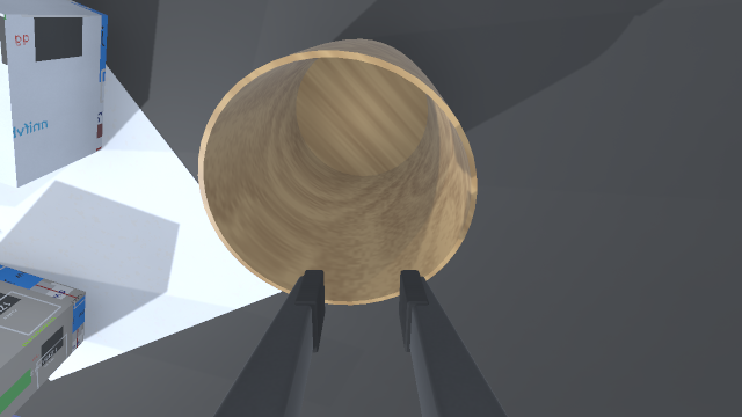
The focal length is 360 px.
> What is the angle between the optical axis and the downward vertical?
28°
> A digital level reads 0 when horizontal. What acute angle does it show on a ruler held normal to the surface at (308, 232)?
1°
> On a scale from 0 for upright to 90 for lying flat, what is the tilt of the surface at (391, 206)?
2°
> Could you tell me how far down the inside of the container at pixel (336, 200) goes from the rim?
124 mm
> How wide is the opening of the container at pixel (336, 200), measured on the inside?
92 mm
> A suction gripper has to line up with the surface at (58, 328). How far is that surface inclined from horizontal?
90°
